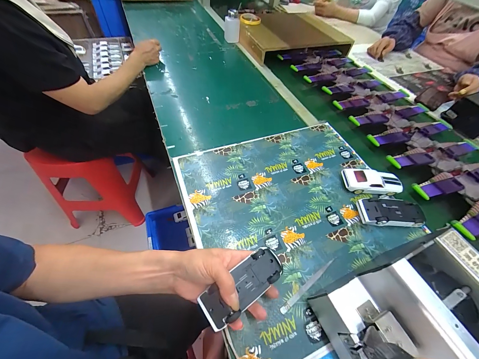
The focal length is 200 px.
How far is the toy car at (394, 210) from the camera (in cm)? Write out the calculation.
Endpoints: (358, 212), (424, 213)
True size ≈ 13.6 cm
Size in pixels = √((424 - 358)² + (213 - 212)²) = 66 px
Depth = focal length · true size / size in pixels = 200 · 13.6 / 66 = 41.2 cm
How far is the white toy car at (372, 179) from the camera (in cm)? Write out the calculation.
Endpoints: (343, 180), (401, 182)
True size ≈ 13.4 cm
Size in pixels = √((401 - 343)² + (182 - 180)²) = 58 px
Depth = focal length · true size / size in pixels = 200 · 13.4 / 58 = 46.2 cm
